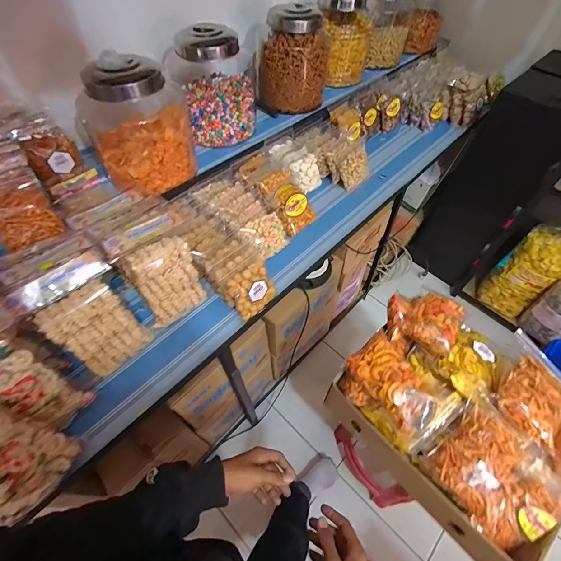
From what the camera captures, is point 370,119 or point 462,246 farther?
point 462,246

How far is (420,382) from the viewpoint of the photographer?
0.686 meters

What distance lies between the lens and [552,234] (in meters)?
1.364

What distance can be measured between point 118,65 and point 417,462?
1162mm

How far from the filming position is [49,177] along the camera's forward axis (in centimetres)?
84.7

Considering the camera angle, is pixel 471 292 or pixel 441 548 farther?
pixel 471 292

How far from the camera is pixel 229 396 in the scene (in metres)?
1.090

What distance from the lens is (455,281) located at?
1778 mm

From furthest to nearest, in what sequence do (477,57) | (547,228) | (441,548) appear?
1. (477,57)
2. (547,228)
3. (441,548)

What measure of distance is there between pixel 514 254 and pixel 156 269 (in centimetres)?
163.7

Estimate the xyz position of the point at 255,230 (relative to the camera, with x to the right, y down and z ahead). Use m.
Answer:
(-0.071, -0.141, 0.867)

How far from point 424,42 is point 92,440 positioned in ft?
6.902

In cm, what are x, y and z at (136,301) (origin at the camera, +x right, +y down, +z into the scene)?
(-40.7, 6.1, 86.7)

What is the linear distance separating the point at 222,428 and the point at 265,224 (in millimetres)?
828

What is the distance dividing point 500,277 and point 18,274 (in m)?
1.895

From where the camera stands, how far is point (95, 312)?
63.2cm

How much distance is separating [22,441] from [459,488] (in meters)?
0.786

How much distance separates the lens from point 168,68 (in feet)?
3.329

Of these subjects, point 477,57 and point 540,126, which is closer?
point 540,126

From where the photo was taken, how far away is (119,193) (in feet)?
2.694

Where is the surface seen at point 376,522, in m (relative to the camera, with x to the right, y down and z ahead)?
(0.385, 0.976, 1.236)

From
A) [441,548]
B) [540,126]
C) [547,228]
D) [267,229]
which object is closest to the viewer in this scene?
[267,229]

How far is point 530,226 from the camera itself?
141.2 cm
